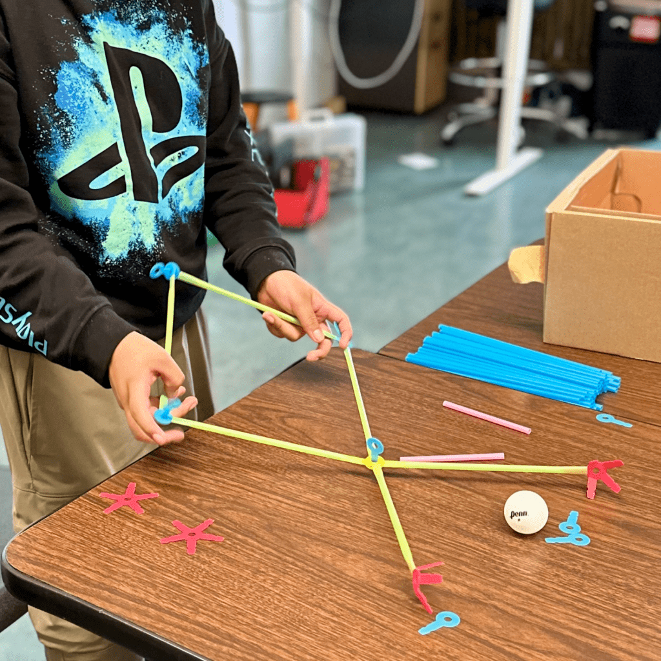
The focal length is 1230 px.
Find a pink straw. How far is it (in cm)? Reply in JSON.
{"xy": [457, 457], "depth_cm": 119.1}
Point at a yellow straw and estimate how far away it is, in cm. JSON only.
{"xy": [483, 467], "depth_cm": 116.6}
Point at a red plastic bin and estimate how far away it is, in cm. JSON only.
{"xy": [305, 194], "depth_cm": 359.2}
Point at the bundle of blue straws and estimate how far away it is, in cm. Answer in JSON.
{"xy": [514, 367], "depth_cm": 135.7}
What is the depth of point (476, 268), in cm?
329.1
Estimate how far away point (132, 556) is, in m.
1.079
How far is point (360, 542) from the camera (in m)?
1.094
